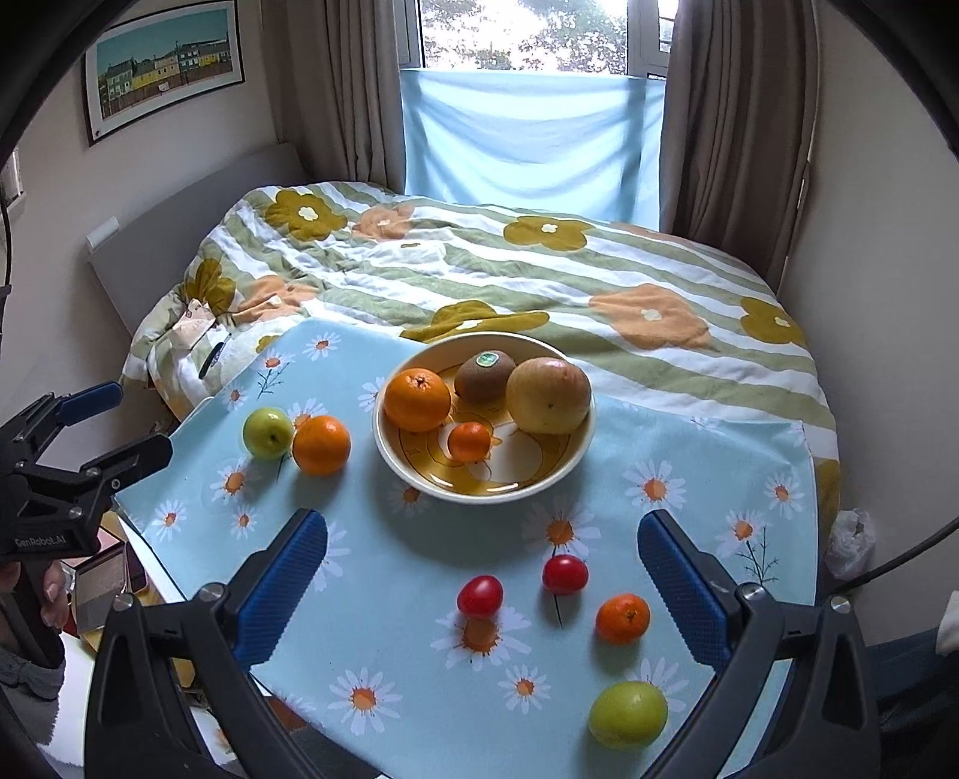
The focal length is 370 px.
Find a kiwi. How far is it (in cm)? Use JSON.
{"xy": [480, 380], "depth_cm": 34.1}
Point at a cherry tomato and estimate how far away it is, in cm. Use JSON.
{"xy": [480, 598], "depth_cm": 22.4}
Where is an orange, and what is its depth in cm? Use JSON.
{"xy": [321, 442], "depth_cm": 29.4}
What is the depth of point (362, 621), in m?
0.234
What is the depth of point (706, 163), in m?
0.894
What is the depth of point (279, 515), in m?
0.294
